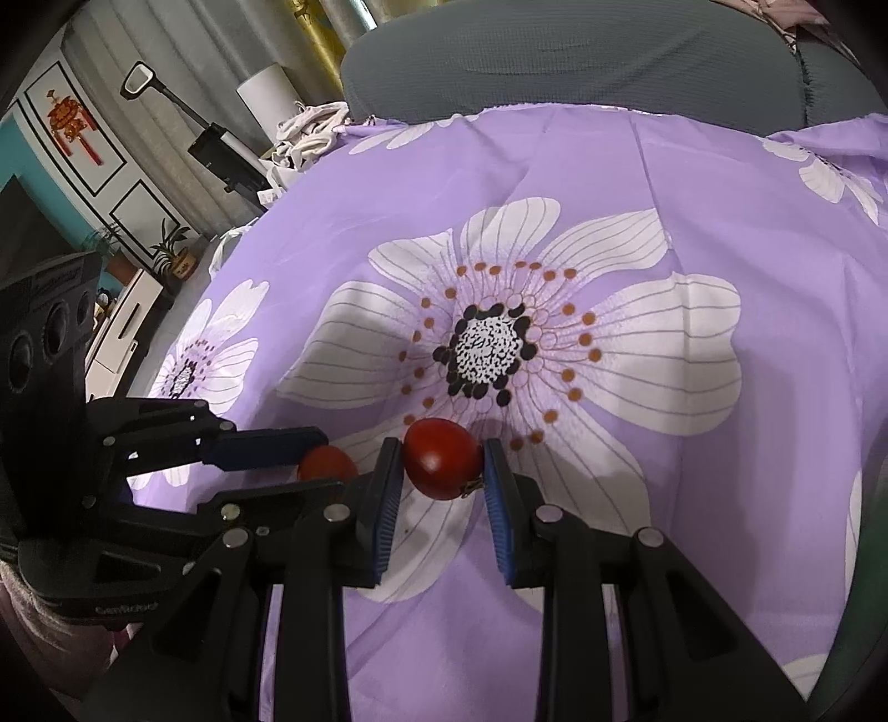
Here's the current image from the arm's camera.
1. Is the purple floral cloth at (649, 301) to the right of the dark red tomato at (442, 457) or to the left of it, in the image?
Right
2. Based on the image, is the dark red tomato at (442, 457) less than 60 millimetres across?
Yes
